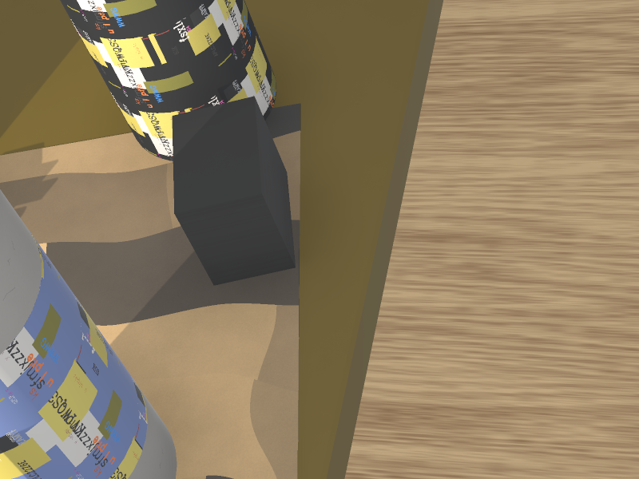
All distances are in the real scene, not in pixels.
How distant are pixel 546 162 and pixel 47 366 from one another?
1.16 meters

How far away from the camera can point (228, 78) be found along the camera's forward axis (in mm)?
696

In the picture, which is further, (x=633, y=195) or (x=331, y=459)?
(x=633, y=195)

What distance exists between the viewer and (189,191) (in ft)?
2.11

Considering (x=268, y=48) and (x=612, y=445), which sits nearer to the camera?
(x=268, y=48)

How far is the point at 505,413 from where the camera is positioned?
1418mm

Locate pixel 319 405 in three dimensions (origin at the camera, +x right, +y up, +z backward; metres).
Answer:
(0.000, -0.077, -0.628)

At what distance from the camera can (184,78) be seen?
2.234ft

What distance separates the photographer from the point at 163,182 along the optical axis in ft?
2.41

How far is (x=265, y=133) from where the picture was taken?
2.222 feet

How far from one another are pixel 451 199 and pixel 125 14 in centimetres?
99.1

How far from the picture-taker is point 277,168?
2.265ft

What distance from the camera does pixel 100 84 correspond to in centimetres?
79.4

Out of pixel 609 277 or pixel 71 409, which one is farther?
pixel 609 277

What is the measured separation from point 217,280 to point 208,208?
57 mm

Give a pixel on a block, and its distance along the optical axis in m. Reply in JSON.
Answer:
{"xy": [232, 191], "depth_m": 0.636}

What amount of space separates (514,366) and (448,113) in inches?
14.81

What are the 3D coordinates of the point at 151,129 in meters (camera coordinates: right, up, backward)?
(-0.088, 0.058, -0.716)
